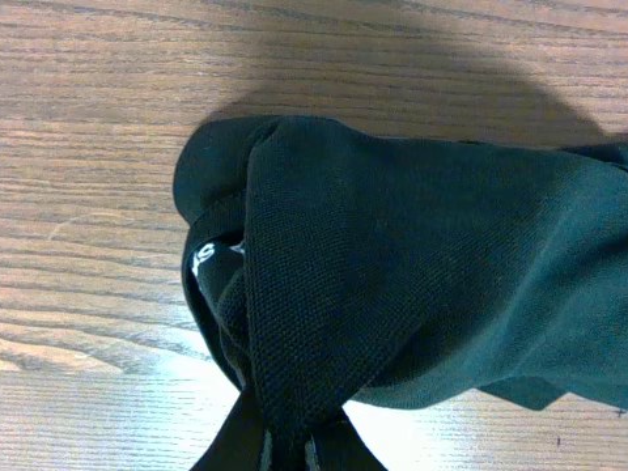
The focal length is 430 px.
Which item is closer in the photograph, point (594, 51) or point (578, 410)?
point (594, 51)

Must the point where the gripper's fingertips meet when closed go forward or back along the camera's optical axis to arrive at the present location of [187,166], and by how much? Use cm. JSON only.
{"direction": "forward", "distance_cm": 12.5}

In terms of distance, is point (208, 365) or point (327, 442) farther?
point (208, 365)

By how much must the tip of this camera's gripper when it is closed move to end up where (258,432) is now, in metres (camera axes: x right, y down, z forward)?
(-0.001, -0.004, -0.031)

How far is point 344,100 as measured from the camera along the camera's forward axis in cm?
22.6

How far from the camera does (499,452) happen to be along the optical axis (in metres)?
0.257

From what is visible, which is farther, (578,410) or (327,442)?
(578,410)

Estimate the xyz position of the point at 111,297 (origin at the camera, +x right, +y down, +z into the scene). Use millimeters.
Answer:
(-115, 35, 233)

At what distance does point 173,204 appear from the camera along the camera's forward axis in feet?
0.750

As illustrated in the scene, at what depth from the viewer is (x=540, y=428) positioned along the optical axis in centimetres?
25.7

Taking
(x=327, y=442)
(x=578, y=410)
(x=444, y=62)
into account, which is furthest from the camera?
(x=578, y=410)

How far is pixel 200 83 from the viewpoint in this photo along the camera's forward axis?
22.1 cm

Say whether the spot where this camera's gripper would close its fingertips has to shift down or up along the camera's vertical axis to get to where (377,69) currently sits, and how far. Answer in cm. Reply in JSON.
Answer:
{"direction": "up", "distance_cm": 12.1}

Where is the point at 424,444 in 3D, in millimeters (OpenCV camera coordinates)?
(65, 123, 254)

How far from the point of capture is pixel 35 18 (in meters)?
0.212

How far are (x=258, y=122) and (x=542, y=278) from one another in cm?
15.8

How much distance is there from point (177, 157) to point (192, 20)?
0.072 m

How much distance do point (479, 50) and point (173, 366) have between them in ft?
0.791

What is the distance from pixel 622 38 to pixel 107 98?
10.71 inches

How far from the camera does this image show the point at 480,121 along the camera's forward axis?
0.760 ft

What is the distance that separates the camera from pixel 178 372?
0.241 metres

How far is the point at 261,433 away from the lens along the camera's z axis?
0.064 m

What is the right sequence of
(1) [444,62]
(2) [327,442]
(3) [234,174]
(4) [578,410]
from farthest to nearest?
(4) [578,410] > (1) [444,62] > (3) [234,174] > (2) [327,442]

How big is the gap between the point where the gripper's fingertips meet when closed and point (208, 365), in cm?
16.1

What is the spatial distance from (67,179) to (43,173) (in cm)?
1.3

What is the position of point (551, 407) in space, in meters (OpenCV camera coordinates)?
(0.138, 0.101, 0.255)
